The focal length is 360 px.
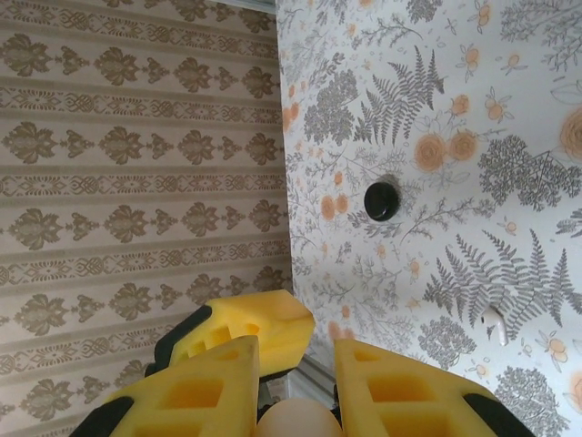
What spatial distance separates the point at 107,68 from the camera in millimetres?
628

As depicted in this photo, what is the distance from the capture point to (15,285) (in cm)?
56.6

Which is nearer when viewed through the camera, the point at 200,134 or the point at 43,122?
the point at 43,122

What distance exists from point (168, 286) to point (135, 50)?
0.442 meters

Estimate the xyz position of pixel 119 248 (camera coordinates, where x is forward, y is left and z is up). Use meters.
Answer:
(0.635, 0.313, -0.055)

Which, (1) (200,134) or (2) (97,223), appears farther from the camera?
(1) (200,134)

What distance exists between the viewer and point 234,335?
0.402 feet

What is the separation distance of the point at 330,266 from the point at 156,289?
13.08 inches

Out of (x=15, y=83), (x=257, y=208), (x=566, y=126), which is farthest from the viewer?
(x=257, y=208)

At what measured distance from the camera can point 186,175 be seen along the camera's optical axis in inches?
27.16

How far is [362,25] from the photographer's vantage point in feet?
1.532

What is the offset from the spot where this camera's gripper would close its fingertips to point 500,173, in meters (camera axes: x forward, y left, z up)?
(0.220, -0.183, 0.075)

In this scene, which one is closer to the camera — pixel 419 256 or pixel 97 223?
pixel 419 256

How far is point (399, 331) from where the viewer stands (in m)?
0.440

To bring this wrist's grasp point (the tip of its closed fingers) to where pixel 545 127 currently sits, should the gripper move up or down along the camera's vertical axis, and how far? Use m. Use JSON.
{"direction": "up", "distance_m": 0.107}

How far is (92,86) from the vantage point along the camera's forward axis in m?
0.618

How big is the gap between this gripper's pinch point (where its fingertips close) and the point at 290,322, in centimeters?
2.1

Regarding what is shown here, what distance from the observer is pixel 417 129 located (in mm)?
395

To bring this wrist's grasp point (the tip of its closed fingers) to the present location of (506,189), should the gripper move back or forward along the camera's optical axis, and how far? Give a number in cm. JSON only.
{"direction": "forward", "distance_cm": 21.6}

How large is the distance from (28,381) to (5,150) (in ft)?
1.228

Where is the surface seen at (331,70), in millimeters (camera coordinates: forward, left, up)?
(539, -58, 224)

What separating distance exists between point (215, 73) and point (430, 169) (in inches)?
20.21

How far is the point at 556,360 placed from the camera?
0.923ft

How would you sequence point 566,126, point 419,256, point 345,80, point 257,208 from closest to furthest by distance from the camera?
point 566,126
point 419,256
point 345,80
point 257,208

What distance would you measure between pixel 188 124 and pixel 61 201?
0.262m

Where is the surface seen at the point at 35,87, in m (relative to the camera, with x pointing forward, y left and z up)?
(0.581, 0.426, 0.215)

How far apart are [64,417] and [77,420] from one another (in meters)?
0.022
